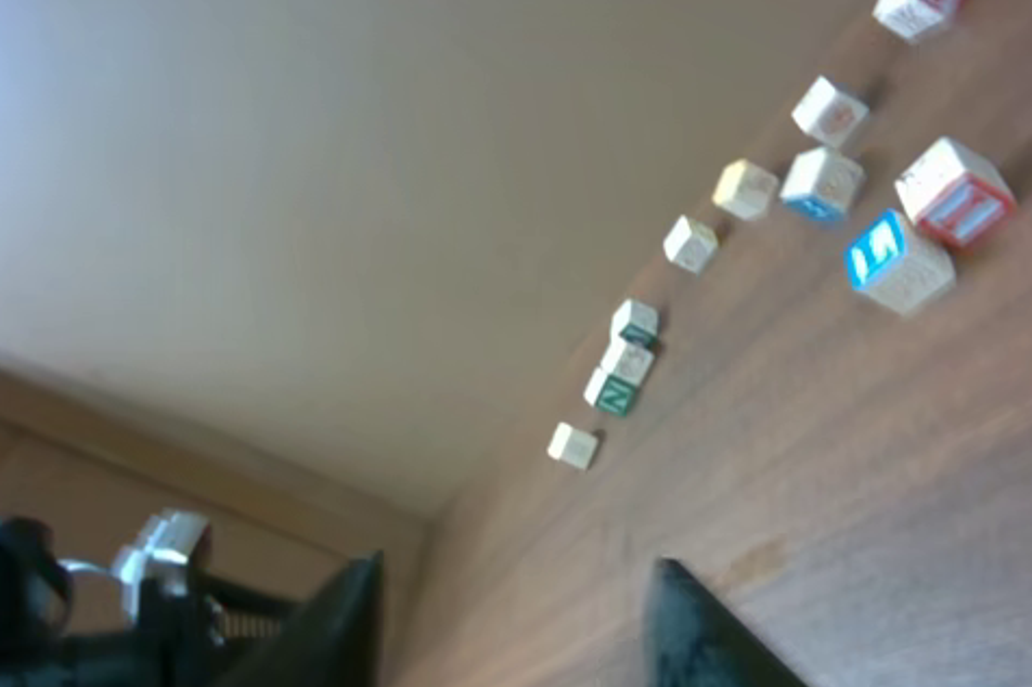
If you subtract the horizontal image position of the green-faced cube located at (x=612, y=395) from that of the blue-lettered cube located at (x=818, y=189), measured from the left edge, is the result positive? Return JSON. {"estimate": "yes"}
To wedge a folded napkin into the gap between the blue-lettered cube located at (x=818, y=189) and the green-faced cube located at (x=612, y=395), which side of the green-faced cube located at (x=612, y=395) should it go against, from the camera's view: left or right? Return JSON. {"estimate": "right"}
